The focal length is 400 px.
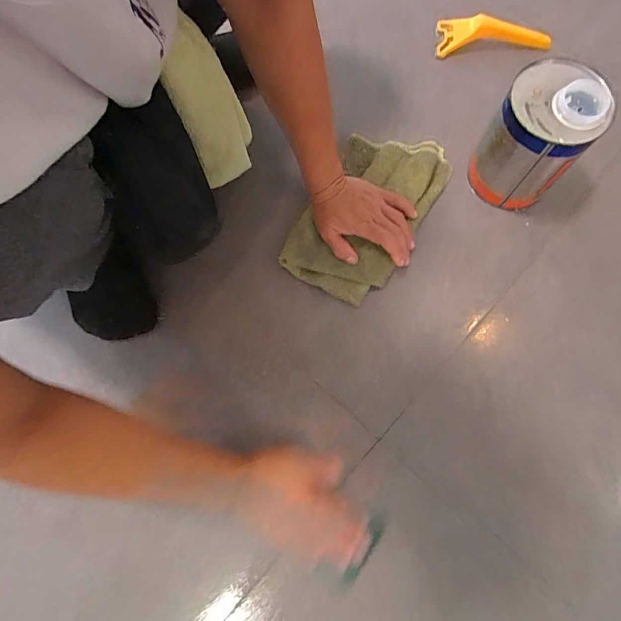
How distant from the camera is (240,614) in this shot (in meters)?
0.391

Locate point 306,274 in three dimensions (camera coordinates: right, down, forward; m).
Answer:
(-0.005, -0.042, 0.470)

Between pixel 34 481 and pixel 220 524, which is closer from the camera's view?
pixel 34 481

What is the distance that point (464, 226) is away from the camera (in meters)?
0.481

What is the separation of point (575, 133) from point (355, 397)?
34.1 cm

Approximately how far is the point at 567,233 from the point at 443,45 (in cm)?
29.9

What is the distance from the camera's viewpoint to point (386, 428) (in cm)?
42.9

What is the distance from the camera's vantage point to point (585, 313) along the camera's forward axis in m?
0.437

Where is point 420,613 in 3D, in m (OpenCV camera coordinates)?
(0.109, 0.301, 0.385)

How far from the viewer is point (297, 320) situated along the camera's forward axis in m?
0.475

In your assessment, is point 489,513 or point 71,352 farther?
point 71,352

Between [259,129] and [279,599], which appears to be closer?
[279,599]

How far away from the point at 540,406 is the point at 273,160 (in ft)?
1.386

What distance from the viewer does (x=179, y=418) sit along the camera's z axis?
0.432 metres

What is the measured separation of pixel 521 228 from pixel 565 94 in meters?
0.144

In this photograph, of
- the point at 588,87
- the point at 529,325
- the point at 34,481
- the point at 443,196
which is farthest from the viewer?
the point at 443,196

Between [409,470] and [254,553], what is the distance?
0.181 meters

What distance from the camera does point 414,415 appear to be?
43.6 centimetres

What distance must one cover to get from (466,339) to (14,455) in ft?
1.395

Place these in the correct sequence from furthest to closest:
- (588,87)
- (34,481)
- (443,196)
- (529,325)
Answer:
(443,196)
(529,325)
(588,87)
(34,481)

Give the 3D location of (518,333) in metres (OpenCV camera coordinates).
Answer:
(0.237, 0.026, 0.444)

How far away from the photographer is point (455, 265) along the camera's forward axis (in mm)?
472

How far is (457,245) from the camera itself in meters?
0.477
